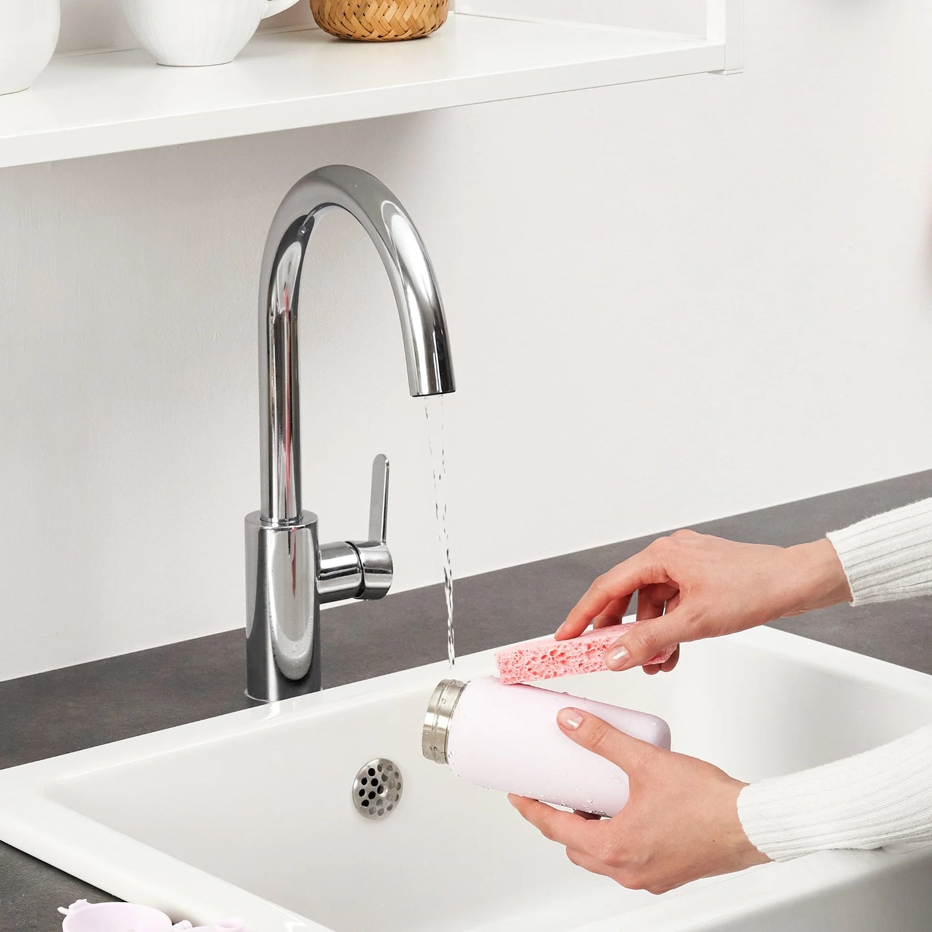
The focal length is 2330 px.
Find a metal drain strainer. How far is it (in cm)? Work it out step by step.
Position in the image: (377, 789)
Edges: (370, 817), (385, 758)
Apparent span = √((385 - 370)² + (817 - 758)²) = 61 px
True span ≈ 4.4 cm
Depth = focal length · true span / apparent span = 2330 · 4.4 / 61 = 168.1 cm
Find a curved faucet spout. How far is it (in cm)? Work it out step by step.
Position in the image: (284, 313)
Edges: (273, 523), (376, 179)
Apparent span = √((376 - 273)² + (523 - 179)²) = 359 px
True span ≈ 24.2 cm
Depth = focal length · true span / apparent span = 2330 · 24.2 / 359 = 157.1 cm
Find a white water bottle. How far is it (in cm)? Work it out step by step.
Position in the image: (529, 742)
Edges: (425, 718), (667, 749)
Apparent span = √((667 - 425)² + (749 - 718)²) = 244 px
True span ≈ 15.2 cm
Depth = focal length · true span / apparent span = 2330 · 15.2 / 244 = 145.1 cm
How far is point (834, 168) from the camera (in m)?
2.11
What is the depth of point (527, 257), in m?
1.94
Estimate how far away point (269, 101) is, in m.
1.45
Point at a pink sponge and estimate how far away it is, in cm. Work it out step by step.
Position in the image: (562, 655)
Edges: (498, 666), (672, 647)
Apparent span = √((672 - 498)² + (666 - 647)²) = 175 px
True span ≈ 11.1 cm
Depth = focal length · true span / apparent span = 2330 · 11.1 / 175 = 147.8 cm
